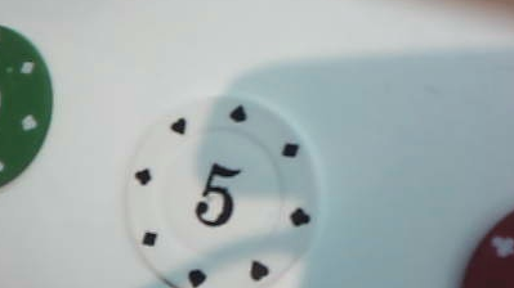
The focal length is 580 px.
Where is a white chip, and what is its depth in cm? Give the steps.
Position in the image: (224, 216)
Endpoints: (127, 204), (316, 190)
Apparent span = sqrt((316 - 127)^2 + (204 - 190)^2) = 190 px
Physical span ≈ 3.8 cm
Distance = focal length * physical span / apparent span = 580 * 3.8 / 190 = 11.6 cm
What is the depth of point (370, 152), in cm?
10.4
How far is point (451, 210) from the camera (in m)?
0.099
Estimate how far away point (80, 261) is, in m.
0.122
